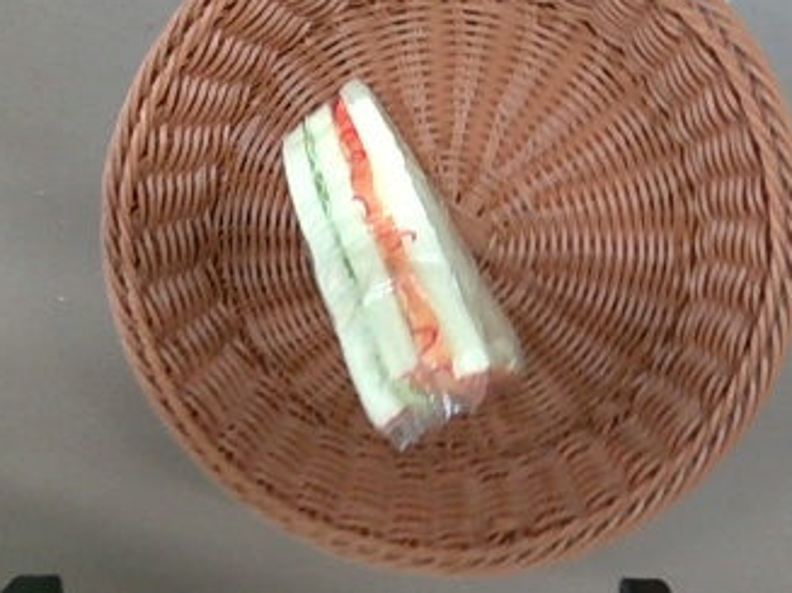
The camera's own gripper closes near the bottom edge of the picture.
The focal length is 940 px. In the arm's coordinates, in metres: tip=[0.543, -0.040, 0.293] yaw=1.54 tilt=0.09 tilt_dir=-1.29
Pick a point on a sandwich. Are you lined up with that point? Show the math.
Sandwich: pixel (393, 267)
Spot straight below the gripper: (420, 350)
Gap right in the picture ~ -0.012 m
Gap up in the picture ~ 0.026 m
Picture right, in the arm's axes = (cos(yaw), sin(yaw)) = (cos(1.54), sin(1.54)) = (0.031, 1.000)
Picture up, in the arm's axes = (-sin(yaw), cos(yaw)) = (-1.000, 0.031)
Move = gap right * picture right + gap up * picture up = -0.012 * (0.031, 1.000) + 0.026 * (-1.000, 0.031) = (-0.026, -0.011) m
New position = tip + move = (0.543, -0.040) + (-0.026, -0.011) = (0.517, -0.051) m
Length of the move = sqrt((-0.026)**2 + (-0.011)**2) = 0.028 m
Lined up (within 0.02 m)? 0.028 >= 0.02, so no
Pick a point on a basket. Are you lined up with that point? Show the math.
Basket: pixel (679, 134)
Spot straight below the gripper: (420, 350)
Gap right in the picture ~ 0.106 m
Gap up in the picture ~ 0.070 m
Picture right, in the arm's axes = (cos(yaw), sin(yaw)) = (cos(1.54), sin(1.54)) = (0.031, 1.000)
Picture up, in the arm's axes = (-sin(yaw), cos(yaw)) = (-1.000, 0.031)
Move = gap right * picture right + gap up * picture up = 0.106 * (0.031, 1.000) + 0.070 * (-1.000, 0.031) = (-0.067, 0.108) m
New position = tip + move = (0.543, -0.040) + (-0.067, 0.108) = (0.476, 0.068) m
Length of the move = sqrt((-0.067)**2 + 0.108**2) = 0.127 m
Lined up (within 0.02 m)? 0.127 >= 0.02, so no
